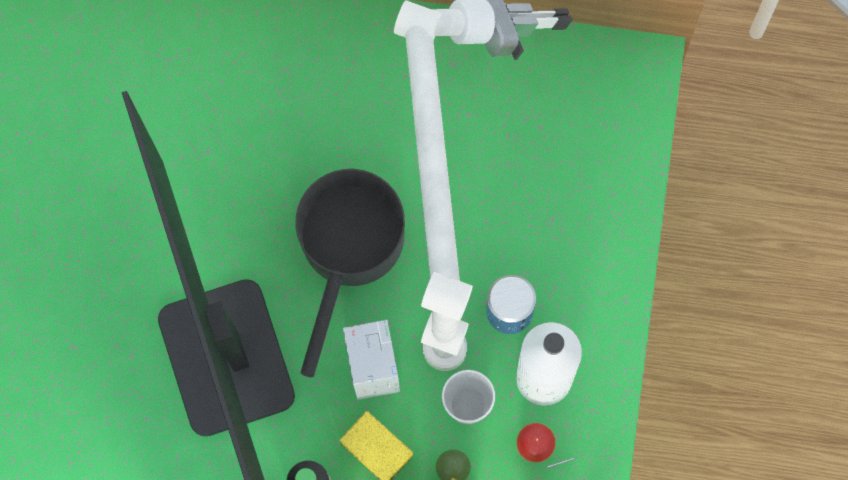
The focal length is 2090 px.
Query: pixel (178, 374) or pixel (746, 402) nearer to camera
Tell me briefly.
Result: Of pixel (178, 374) and pixel (746, 402), nearest the camera position is pixel (178, 374).
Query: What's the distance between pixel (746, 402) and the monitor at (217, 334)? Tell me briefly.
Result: The monitor at (217, 334) lies at a distance from pixel (746, 402) of about 1.3 metres.
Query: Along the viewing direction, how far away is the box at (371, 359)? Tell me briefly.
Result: The box at (371, 359) has a depth from the camera of 3.1 metres.
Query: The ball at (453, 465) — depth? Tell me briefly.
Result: In camera coordinates, the ball at (453, 465) has a depth of 3.2 metres.
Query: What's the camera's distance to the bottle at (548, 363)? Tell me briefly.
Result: The bottle at (548, 363) appears at a camera distance of 3.0 metres.
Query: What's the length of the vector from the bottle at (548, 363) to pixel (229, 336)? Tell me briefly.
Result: The bottle at (548, 363) and pixel (229, 336) sit about 0.5 metres from each other.
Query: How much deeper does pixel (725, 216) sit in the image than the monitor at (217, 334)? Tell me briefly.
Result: Depth-wise, pixel (725, 216) exceeds the monitor at (217, 334) by 1.1 metres.
